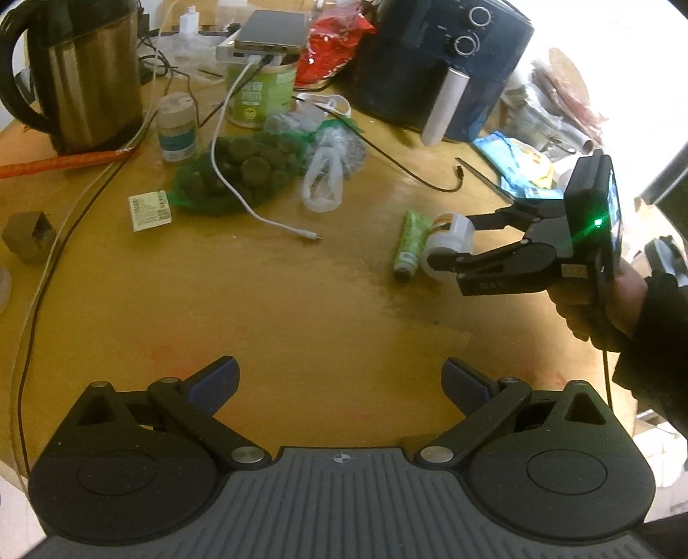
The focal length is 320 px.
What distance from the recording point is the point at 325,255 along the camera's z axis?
32.7 cm

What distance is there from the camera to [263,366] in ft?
0.841

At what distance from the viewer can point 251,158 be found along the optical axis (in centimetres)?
29.8

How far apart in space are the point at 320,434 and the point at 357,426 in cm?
3.3

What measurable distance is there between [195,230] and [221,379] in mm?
232

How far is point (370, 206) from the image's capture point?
380 mm

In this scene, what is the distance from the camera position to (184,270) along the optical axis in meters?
0.278

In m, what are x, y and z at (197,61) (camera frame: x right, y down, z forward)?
(-0.277, -0.433, 0.456)

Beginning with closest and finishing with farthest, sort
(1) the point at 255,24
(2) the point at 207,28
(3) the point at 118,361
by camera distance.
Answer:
(3) the point at 118,361 < (1) the point at 255,24 < (2) the point at 207,28

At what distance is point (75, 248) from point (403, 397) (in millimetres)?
370

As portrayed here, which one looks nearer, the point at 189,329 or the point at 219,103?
the point at 189,329

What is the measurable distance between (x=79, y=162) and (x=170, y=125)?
14.9 centimetres

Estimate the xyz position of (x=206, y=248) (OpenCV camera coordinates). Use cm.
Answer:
(-13.3, -3.7, 29.5)

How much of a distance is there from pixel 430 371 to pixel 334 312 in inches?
4.30

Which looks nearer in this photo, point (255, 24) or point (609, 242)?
point (609, 242)

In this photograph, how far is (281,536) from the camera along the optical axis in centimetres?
3.9

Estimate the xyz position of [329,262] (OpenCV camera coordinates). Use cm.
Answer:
(-1.1, -2.4, 32.4)

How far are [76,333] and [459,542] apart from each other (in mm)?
318

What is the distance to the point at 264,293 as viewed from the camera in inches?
11.36

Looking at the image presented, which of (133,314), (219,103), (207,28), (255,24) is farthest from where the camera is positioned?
(207,28)

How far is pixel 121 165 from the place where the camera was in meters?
0.314

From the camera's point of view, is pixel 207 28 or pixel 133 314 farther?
pixel 207 28

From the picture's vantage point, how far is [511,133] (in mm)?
550
